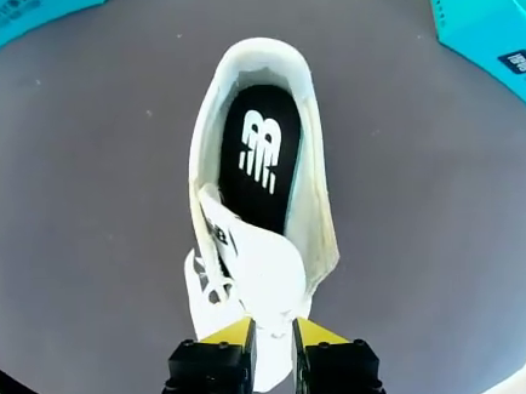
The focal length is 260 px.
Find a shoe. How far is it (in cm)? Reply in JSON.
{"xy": [284, 193], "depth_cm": 18.8}
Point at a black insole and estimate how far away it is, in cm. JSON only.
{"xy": [262, 131], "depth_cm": 17.7}
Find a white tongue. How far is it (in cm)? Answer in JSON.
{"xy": [270, 260], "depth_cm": 11.6}
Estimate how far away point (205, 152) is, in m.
0.146
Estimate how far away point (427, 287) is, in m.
0.270
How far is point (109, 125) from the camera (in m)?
0.199
